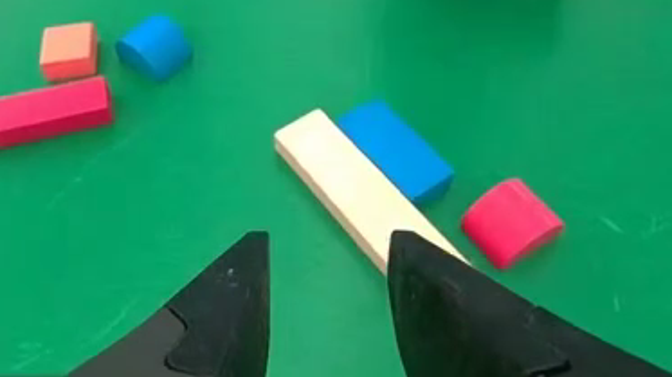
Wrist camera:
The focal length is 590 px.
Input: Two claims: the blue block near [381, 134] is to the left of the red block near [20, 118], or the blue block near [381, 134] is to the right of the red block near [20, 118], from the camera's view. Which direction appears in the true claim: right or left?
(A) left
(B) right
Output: B
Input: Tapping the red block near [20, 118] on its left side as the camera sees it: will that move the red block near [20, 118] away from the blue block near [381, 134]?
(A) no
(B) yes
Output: A
